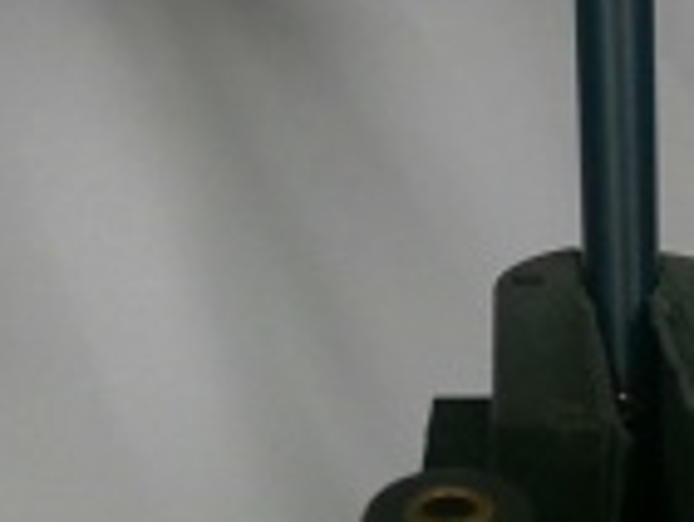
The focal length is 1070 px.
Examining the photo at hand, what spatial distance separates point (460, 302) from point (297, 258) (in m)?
0.028

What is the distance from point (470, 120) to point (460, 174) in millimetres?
13

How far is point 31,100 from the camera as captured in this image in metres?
0.202

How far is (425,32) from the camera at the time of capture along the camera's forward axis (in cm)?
21.1

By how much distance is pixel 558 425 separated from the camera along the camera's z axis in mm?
71

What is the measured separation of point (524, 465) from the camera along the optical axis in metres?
0.071

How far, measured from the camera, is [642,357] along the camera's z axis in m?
0.083

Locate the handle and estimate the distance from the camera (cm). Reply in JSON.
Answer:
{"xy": [617, 7], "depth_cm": 8.2}

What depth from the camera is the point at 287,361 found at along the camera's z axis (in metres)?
0.170

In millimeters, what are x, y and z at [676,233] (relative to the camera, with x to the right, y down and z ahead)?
(58, -5, 181)

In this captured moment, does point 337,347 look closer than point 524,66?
Yes

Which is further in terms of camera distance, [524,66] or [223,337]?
[524,66]

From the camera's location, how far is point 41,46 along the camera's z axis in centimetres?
21.0

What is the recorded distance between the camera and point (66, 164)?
0.194 m

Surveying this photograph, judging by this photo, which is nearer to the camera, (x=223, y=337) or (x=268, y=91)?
(x=223, y=337)

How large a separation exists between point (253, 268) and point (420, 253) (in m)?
0.027

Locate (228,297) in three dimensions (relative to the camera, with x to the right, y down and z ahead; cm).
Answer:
(-1.8, 0.6, 17.7)

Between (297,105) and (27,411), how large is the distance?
72 millimetres
